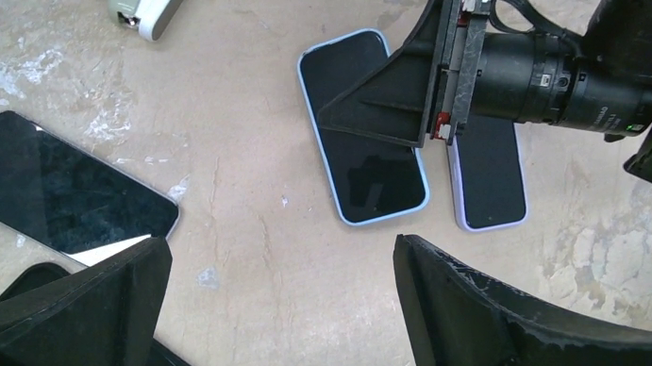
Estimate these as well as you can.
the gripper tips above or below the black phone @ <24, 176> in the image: Below.
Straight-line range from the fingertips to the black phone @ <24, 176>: 23.0 centimetres.
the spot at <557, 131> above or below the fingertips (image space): Above.
